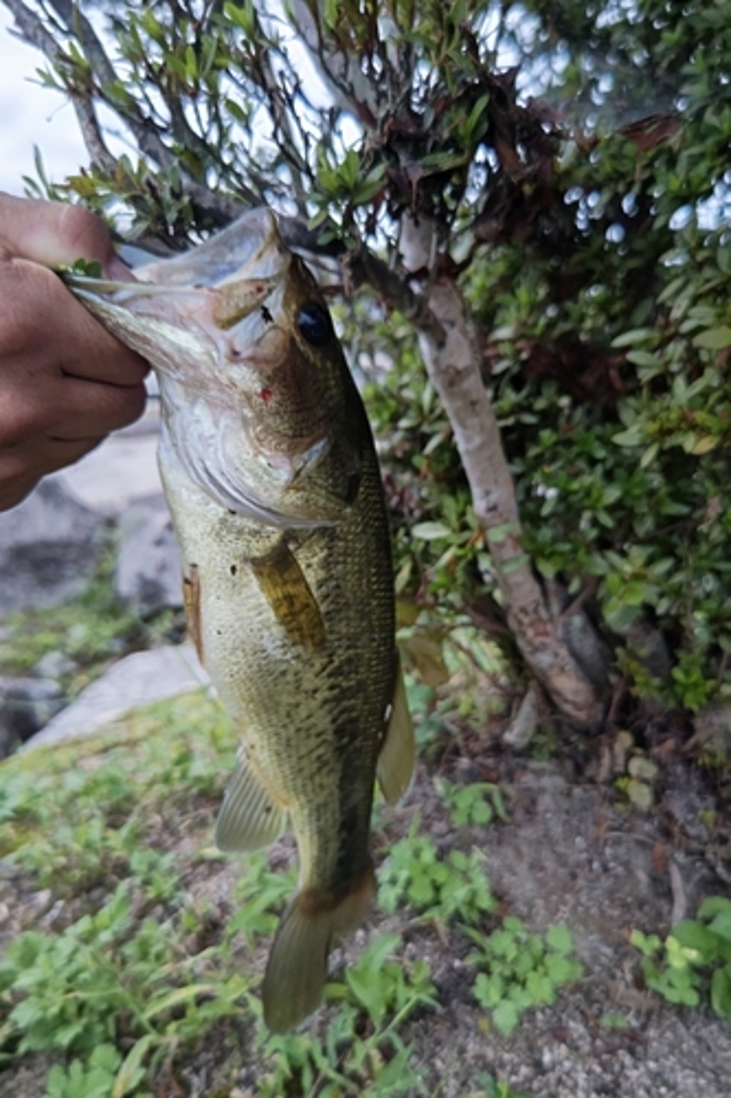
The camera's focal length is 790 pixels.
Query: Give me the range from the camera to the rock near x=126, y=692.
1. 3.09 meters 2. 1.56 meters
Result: 2. 1.56 meters
